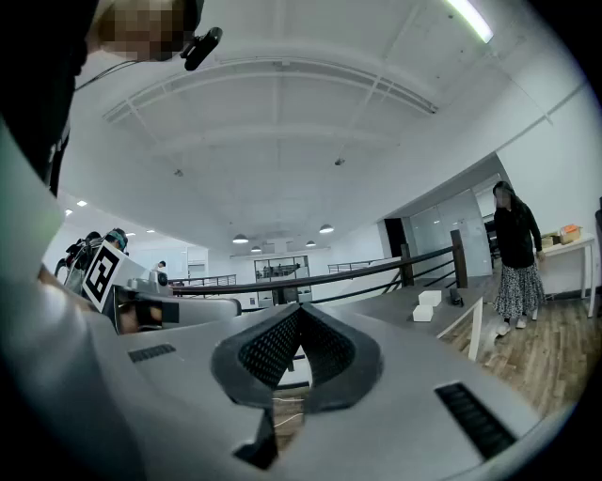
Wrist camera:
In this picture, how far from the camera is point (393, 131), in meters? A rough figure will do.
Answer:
About 2.42 m.
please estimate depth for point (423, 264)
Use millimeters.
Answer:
About 4078 mm.
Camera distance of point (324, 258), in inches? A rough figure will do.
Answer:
About 315 in.
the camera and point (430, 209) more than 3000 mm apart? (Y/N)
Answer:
Y.
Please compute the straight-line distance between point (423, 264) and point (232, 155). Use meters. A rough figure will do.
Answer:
About 6.61 m.
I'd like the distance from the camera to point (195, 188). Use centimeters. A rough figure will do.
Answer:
About 352 cm.
